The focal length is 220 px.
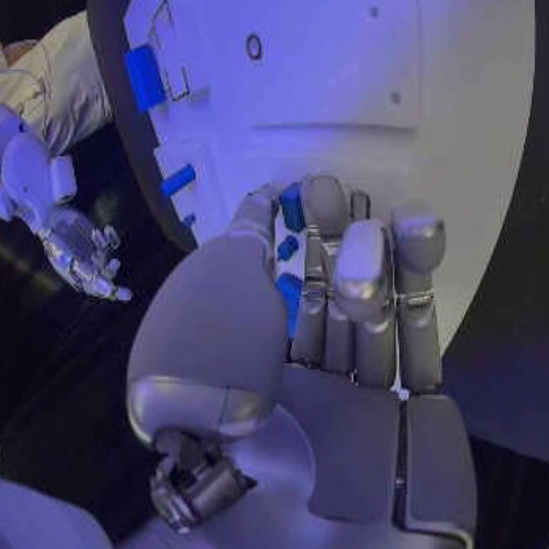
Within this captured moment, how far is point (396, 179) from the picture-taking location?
9.1 cm

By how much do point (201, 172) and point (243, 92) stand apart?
10.5 centimetres

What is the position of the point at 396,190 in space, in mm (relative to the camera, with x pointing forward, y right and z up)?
(94, 62, 33)

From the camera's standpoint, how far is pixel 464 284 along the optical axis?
0.09 m

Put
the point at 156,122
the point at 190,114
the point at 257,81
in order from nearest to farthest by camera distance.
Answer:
the point at 257,81
the point at 190,114
the point at 156,122

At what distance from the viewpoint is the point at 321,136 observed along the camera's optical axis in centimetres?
10.6

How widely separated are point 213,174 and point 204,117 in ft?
0.15

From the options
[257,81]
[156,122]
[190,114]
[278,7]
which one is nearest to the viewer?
[278,7]

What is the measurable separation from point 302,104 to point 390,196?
6.1 centimetres

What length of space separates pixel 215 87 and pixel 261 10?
71 millimetres

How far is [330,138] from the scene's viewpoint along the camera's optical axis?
4.04 inches

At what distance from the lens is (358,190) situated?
0.11 metres

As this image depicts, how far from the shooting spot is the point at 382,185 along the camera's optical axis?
9.7cm

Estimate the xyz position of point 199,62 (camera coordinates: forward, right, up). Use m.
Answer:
(0.127, -0.061, 0.130)

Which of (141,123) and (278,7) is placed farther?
(141,123)

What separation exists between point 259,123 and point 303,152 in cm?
3.4

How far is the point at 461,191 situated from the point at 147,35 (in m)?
0.31

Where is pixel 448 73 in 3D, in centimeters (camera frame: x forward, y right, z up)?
(5.0, 6.9, 6.1)

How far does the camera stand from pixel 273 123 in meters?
0.12

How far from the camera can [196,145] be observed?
191 mm

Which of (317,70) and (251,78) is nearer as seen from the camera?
(317,70)

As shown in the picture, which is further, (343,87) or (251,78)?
(251,78)

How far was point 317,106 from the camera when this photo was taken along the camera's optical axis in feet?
0.30
